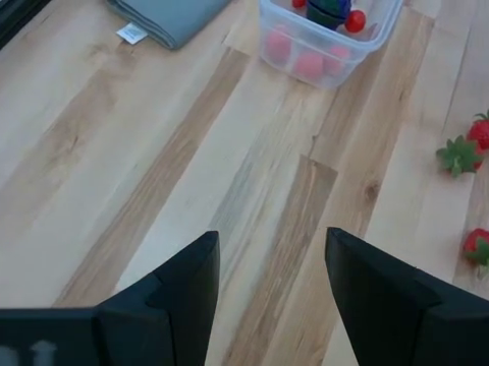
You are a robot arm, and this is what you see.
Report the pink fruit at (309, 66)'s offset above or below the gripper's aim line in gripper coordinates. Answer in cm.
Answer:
up: 5.6 centimetres
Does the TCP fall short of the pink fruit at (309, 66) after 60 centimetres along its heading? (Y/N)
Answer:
N
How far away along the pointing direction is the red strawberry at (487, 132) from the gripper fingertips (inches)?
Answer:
9.1 inches
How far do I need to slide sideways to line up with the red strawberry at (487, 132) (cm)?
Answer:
right: 23.7 centimetres
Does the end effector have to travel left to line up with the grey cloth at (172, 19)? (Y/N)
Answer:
Y
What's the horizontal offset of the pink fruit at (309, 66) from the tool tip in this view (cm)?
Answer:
right: 5.6 centimetres
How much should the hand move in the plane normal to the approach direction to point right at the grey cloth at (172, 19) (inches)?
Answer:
left: 3.3 inches, up: 4.1 inches
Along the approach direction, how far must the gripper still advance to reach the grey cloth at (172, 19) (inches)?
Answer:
11.4 inches
